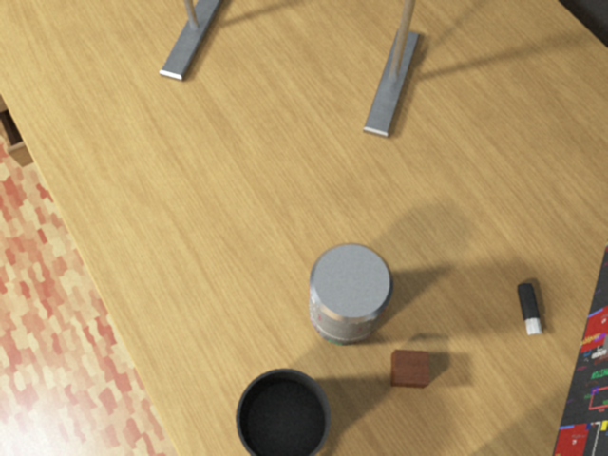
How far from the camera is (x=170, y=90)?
0.70 m

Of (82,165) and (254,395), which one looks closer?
(254,395)

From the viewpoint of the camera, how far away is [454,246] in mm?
613

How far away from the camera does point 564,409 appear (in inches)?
21.36

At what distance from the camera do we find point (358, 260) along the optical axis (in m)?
0.49

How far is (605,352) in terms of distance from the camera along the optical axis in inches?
19.89

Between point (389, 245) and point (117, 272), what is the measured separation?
30.0cm

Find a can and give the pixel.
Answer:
(349, 293)

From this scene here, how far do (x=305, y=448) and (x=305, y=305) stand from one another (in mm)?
141

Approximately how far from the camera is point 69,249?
53.12 inches

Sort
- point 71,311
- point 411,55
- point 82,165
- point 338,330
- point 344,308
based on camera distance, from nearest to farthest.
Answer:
point 344,308 → point 338,330 → point 82,165 → point 411,55 → point 71,311

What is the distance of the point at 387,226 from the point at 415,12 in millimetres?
315

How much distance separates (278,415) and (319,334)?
0.292 feet

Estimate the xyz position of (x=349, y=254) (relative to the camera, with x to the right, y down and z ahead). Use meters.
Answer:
(0.040, 0.023, 0.493)

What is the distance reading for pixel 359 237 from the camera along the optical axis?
0.62 meters

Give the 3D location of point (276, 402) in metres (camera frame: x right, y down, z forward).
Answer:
(-0.027, 0.172, 0.547)

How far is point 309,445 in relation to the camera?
1.744 feet

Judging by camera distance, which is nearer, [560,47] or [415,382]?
[415,382]
